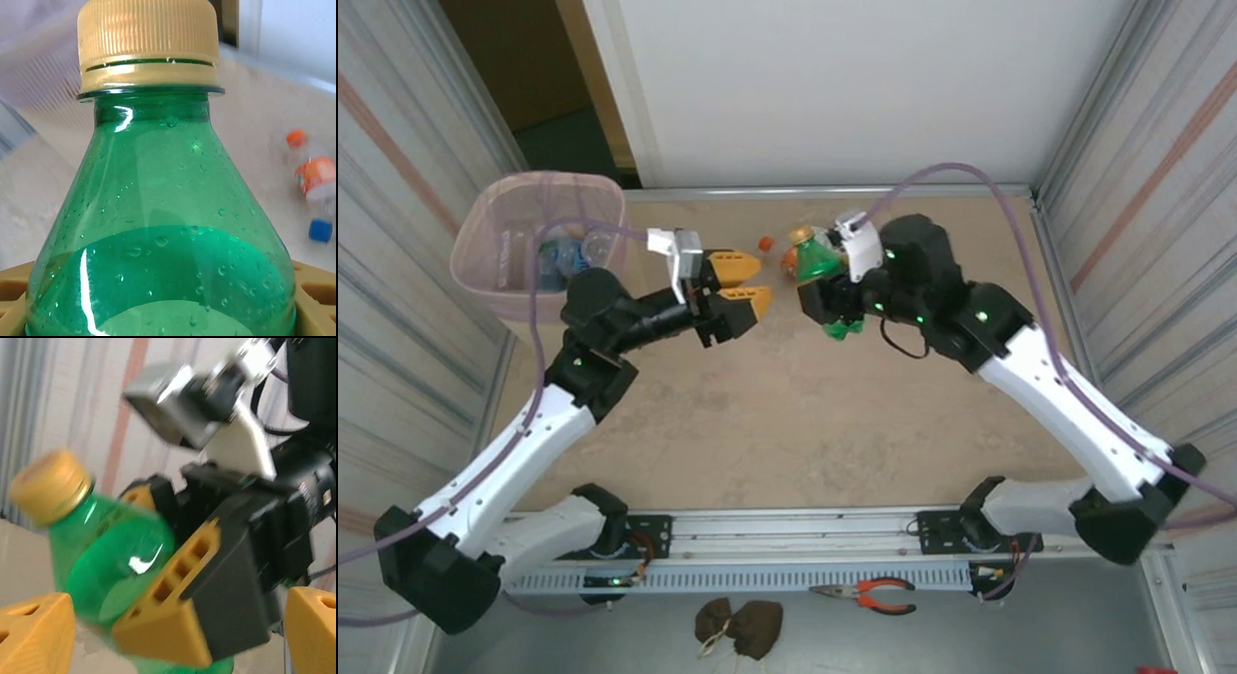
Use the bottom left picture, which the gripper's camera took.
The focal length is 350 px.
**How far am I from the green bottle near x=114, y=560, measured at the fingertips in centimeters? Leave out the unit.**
6.2

